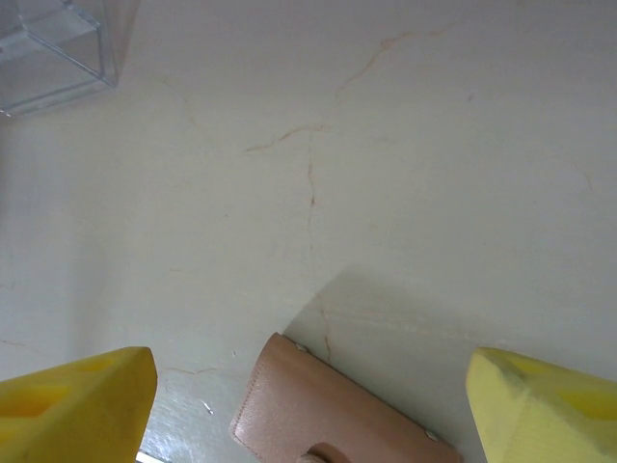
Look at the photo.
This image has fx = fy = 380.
Work out how far the spot at (238, 40) is from the camera's viewpoint. No need to be exact. -> 7 inches.
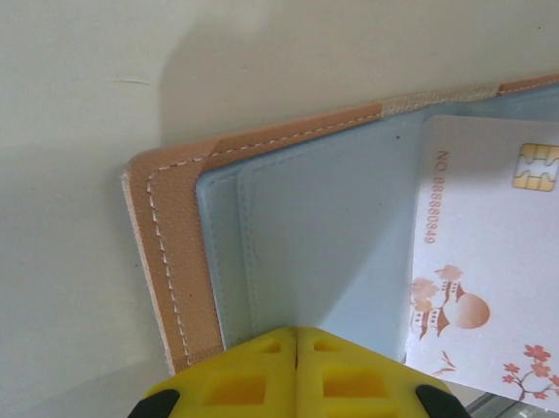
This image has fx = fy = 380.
Work out how far the spot at (529, 70) is from the camera's viewpoint. No need to be exact. -> 5 inches.
